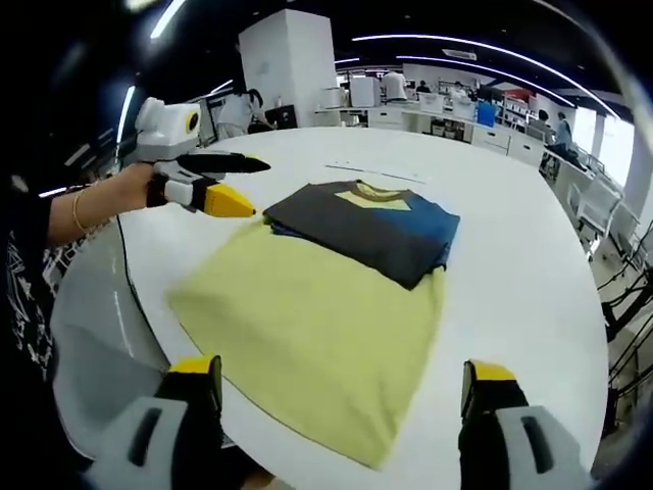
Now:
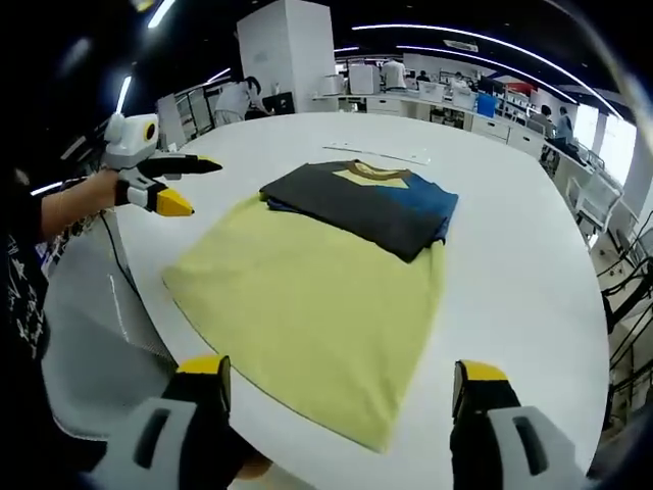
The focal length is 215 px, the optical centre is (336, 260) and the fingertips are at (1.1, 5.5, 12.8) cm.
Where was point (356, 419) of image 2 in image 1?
[357, 440]
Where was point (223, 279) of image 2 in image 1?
[228, 302]
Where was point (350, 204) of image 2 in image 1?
[352, 229]
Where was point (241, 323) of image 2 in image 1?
[245, 347]
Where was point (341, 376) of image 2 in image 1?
[343, 401]
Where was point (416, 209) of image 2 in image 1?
[418, 234]
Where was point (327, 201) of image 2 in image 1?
[329, 225]
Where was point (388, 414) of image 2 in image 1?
[387, 435]
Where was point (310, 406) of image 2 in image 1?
[313, 429]
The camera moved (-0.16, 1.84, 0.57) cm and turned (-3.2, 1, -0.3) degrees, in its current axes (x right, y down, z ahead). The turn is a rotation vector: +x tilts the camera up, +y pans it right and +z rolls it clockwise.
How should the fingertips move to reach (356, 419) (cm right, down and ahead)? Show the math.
Same point in image 1: (357, 440)
Lens distortion: too large to triangulate
Depth by eye ≈ 14.2 cm
Right of the camera ≈ 1.7 cm
Down from the camera ≈ 13.1 cm
Offset = (right, down, depth) − fingertips = (1.7, 13.1, 14.2) − (1.1, 5.5, 12.8) = (0.6, 7.6, 1.4) cm
Between the fingers? no
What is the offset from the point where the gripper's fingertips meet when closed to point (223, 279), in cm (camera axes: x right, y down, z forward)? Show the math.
Same point in image 1: (228, 302)
Lens distortion: too large to triangulate
Depth by eye ≈ 25.1 cm
Right of the camera ≈ -14.5 cm
Down from the camera ≈ 2.5 cm
Offset = (right, down, depth) − fingertips = (-14.5, 2.5, 25.1) − (1.1, 5.5, 12.8) = (-15.6, -3.0, 12.3) cm
Between the fingers? no
